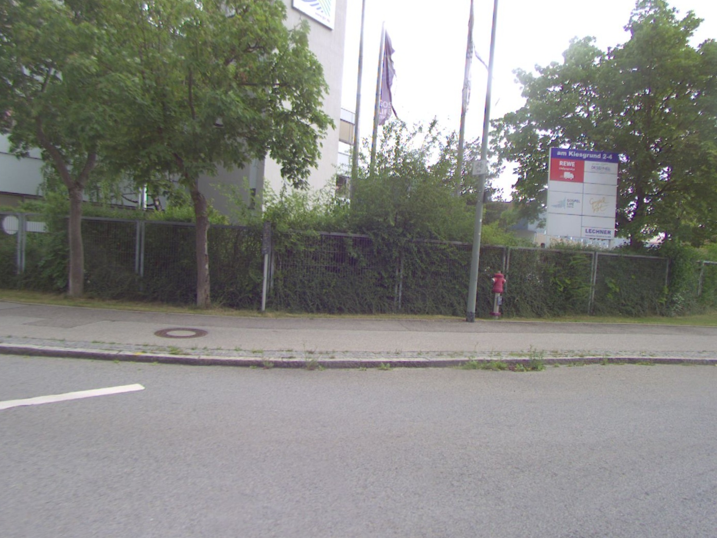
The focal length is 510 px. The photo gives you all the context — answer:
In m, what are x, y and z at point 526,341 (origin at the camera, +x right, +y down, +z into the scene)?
(2.91, 1.20, 8.87)

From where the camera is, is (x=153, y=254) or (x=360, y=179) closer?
(x=153, y=254)

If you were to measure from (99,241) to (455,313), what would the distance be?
8.16 m

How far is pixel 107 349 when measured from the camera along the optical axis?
640cm

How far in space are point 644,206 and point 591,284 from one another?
13.2ft

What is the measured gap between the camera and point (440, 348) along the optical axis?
7.75 meters

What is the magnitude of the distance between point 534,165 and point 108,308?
40.7 ft

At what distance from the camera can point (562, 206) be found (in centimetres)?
1448

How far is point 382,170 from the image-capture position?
36.0 ft

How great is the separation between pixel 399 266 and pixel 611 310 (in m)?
6.28

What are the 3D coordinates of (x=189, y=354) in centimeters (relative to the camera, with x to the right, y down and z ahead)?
(-214, 105, 642)

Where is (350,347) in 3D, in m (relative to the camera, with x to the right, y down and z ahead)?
(-0.11, 1.08, 7.35)

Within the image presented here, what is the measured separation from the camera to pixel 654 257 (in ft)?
48.7

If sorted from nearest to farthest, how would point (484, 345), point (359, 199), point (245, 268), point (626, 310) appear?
point (484, 345) → point (245, 268) → point (359, 199) → point (626, 310)

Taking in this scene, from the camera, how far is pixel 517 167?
18.9 m

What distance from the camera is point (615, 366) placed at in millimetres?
7617

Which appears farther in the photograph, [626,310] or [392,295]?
[626,310]

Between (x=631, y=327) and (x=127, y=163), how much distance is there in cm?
1068

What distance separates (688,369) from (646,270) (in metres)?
7.99

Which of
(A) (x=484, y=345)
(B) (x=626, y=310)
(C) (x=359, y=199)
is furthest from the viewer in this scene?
(B) (x=626, y=310)

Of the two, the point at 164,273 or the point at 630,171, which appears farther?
the point at 630,171

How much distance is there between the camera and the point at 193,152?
8601 mm

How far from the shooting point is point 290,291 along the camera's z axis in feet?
34.4
